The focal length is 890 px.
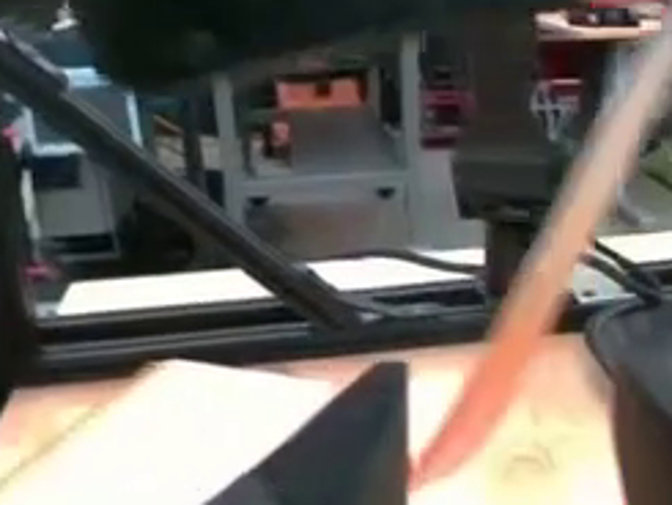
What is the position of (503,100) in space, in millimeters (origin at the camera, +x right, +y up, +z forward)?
(108, 97, 558)

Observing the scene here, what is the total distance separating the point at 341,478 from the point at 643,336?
0.549 metres

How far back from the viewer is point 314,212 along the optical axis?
122.26 inches

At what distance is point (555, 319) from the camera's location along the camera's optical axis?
0.605 metres

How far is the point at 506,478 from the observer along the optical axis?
1.510 feet

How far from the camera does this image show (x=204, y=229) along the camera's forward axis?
587mm

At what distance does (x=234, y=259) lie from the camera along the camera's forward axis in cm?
59.8

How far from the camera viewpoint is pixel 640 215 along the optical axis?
118.30 inches

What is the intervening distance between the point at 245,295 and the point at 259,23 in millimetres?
600

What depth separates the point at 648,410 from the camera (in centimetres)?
8.8

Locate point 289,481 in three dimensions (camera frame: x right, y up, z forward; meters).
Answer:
(-0.004, -0.018, 0.072)

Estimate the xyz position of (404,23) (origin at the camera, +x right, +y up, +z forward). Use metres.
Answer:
(0.007, 0.024, 0.093)

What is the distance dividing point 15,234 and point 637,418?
0.535 metres

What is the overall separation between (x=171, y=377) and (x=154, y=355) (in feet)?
0.118

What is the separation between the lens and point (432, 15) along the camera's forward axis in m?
0.091

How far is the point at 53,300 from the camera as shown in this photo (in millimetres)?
732
